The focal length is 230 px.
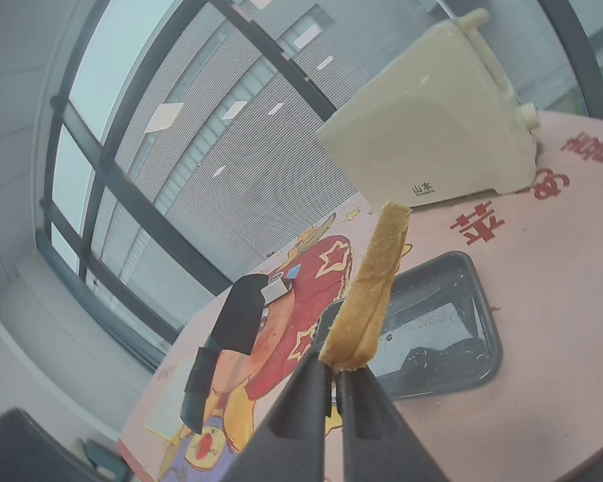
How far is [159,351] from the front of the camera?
2.79 meters

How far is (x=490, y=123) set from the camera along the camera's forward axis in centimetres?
14.1

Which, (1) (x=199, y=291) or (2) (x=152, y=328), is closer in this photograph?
(1) (x=199, y=291)

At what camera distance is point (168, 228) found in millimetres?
1690

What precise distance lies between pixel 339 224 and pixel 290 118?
89.2 cm

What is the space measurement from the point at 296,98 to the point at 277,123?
0.537 feet

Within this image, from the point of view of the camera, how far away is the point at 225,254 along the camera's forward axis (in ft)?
5.64

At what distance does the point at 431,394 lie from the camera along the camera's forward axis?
11.0 centimetres

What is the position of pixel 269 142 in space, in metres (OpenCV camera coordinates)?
(-0.185, -0.535, 1.199)

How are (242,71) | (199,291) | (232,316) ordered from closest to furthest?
1. (232,316)
2. (242,71)
3. (199,291)

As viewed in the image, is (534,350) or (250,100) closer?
(534,350)

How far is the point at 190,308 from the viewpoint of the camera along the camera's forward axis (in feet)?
7.25

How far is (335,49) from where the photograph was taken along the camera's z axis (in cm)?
87.5

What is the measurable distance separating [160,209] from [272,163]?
1027mm

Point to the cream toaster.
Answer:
(434, 129)

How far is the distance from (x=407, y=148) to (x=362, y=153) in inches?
2.34

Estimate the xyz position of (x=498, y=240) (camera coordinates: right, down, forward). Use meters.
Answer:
(0.159, 0.001, 0.146)

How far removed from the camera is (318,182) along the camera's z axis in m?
1.25

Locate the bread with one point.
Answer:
(369, 294)
